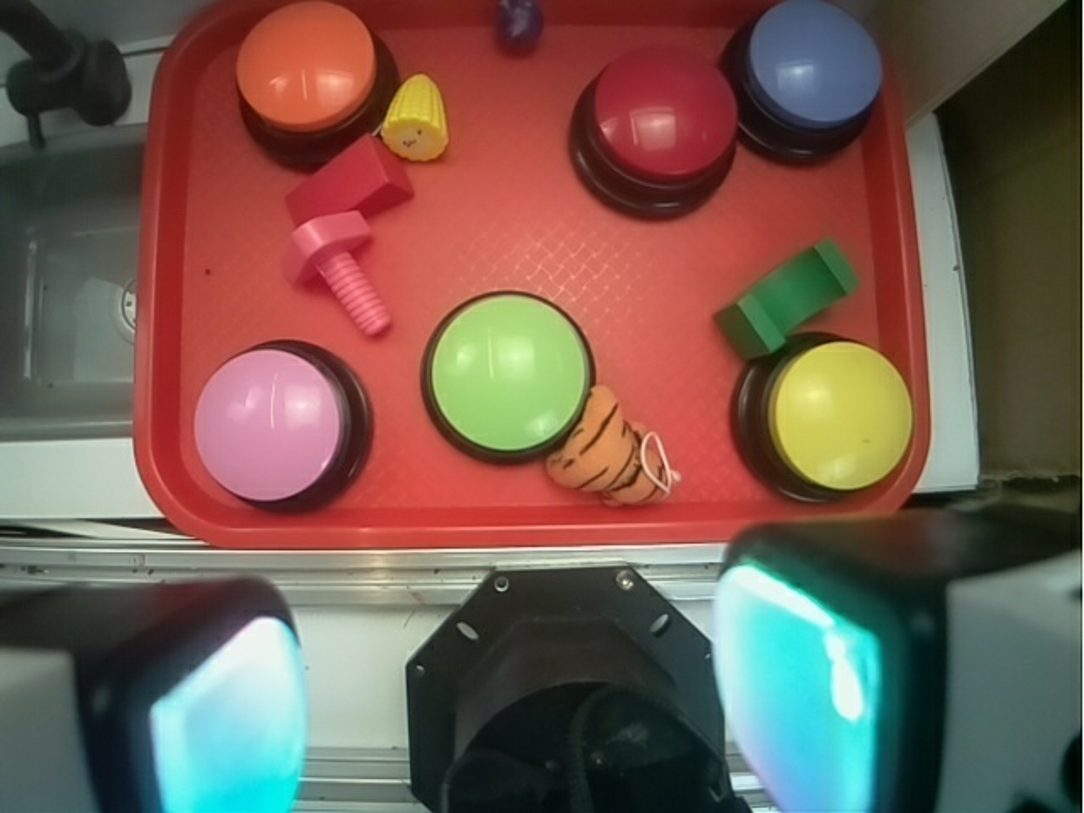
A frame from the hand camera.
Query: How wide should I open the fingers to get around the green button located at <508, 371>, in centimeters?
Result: 7.8
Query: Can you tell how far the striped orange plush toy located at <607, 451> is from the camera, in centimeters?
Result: 25.3
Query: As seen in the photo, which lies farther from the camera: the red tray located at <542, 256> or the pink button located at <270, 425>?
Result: red tray
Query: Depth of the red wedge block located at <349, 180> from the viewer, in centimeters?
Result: 28.0
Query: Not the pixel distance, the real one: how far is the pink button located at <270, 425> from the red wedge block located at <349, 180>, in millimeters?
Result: 130
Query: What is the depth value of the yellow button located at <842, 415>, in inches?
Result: 10.2
